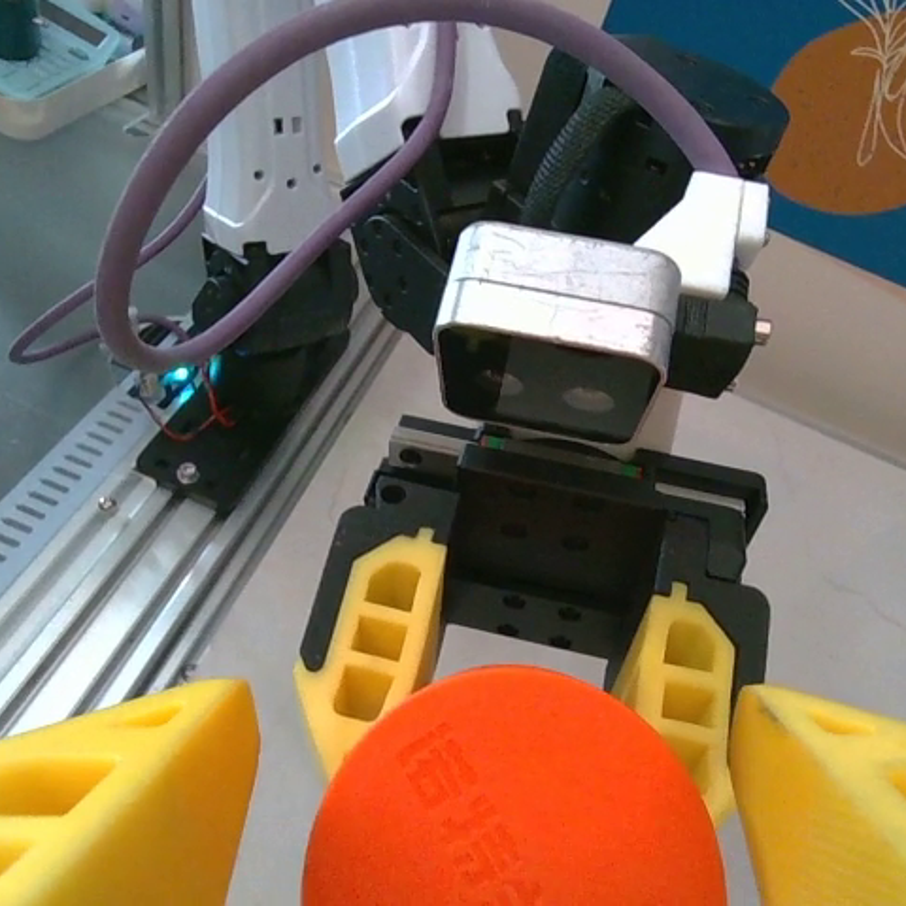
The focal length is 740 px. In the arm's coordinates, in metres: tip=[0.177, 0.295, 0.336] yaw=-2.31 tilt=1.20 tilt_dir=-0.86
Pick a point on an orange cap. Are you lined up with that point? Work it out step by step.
Orange cap: pixel (512, 784)
Spot straight below the gripper: (495, 718)
Offset right in the picture ≈ 0.002 m
Offset up in the picture ≈ -0.009 m
Picture right, in the arm's axes = (cos(yaw), sin(yaw)) = (cos(-2.31), sin(-2.31)) = (-0.674, -0.739)
Picture up, in the arm's axes = (-sin(yaw), cos(yaw)) = (0.739, -0.674)
Move = offset right × picture right + offset up × picture up = 0.002 × (-0.674, -0.739) + (-0.009) × (0.739, -0.674) = (-0.008, 0.005) m
Goal = tip + move = (0.177, 0.295) + (-0.008, 0.005) = (0.169, 0.300) m
Length of the move = √((-0.008)² + 0.005²) = 0.009 m
Lined up (within 0.02 m)? 0.009 < 0.02, so yes
